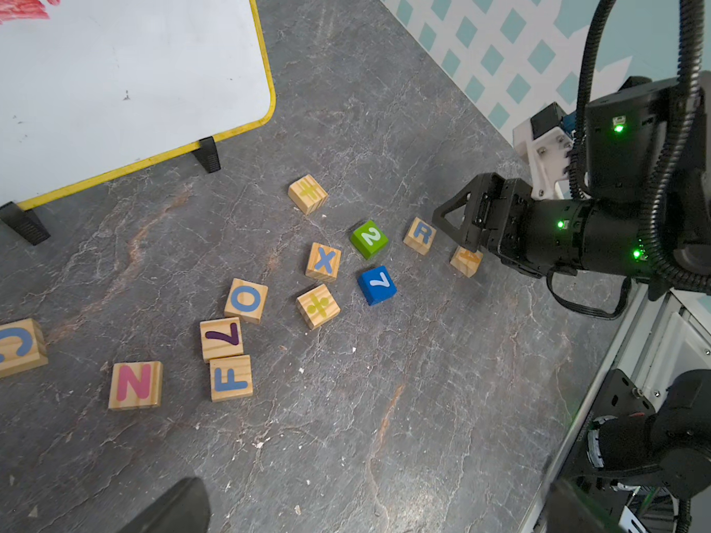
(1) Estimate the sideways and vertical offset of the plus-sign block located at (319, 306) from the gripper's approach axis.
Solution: The in-plane displacement from the gripper axis to the plus-sign block located at (319, 306) amounts to 5.0 centimetres to the left and 6.1 centimetres down.
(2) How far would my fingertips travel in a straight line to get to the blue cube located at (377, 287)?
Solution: 26.5 centimetres.
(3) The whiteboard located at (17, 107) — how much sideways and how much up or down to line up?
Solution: I'd say 24.4 centimetres to the left and 9.2 centimetres up.
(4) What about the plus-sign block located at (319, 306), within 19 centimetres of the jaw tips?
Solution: no
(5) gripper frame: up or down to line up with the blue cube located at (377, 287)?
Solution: To aim directly at the blue cube located at (377, 287), the end effector must shift, in its own frame, down.
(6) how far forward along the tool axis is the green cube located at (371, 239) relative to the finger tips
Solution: Close to 29.7 centimetres.
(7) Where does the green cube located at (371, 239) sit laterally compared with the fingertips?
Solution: Approximately 0.2 centimetres to the left.
